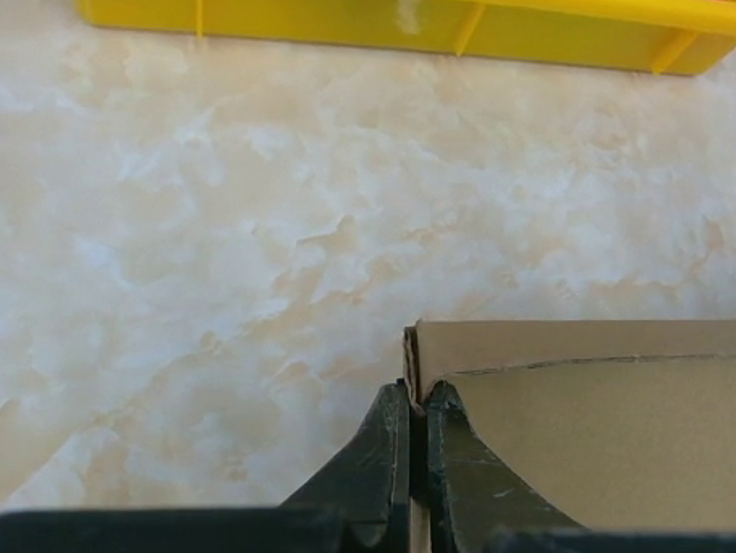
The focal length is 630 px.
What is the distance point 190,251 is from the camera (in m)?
0.265

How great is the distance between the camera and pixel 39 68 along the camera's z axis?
27.8cm

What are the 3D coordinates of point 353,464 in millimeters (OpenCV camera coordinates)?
(-2, 29, 95)

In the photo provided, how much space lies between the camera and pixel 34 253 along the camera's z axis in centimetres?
25.0

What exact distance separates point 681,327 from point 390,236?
0.496 ft

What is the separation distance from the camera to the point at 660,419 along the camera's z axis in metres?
0.176

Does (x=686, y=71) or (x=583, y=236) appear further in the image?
(x=686, y=71)

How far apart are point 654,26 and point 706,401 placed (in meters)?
0.223

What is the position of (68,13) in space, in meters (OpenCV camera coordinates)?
(-0.129, -0.113, 0.291)

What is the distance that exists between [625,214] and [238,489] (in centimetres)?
23.6

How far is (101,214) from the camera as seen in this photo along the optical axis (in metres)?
0.262

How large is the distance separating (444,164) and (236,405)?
151 mm

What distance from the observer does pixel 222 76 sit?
0.298 metres

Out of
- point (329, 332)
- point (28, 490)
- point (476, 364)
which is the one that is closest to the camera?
point (476, 364)

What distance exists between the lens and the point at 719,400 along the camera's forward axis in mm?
180

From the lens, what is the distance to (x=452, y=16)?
301mm

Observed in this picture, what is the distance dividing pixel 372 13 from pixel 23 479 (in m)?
0.236

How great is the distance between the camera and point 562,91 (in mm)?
349

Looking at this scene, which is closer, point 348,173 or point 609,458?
point 609,458

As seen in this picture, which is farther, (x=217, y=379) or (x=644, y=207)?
(x=644, y=207)

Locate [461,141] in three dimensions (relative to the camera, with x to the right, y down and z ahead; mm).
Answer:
(47, -67, 319)

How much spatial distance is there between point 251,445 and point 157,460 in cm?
3.4

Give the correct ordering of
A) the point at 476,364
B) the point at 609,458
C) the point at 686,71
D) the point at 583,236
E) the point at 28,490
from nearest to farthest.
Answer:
1. the point at 476,364
2. the point at 609,458
3. the point at 28,490
4. the point at 583,236
5. the point at 686,71
